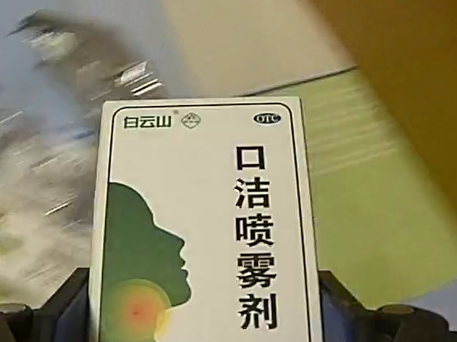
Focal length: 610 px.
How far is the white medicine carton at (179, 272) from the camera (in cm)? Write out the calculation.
True size ≈ 5.0 cm
Endpoints: (91, 269), (317, 277)
Apparent size = √((317 - 91)² + (277 - 269)²) = 226 px
Distance from the camera = focal length · true size / apparent size = 610 · 5.0 / 226 = 13.5 cm
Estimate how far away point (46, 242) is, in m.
0.286
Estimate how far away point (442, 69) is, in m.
0.319
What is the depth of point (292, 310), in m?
0.124
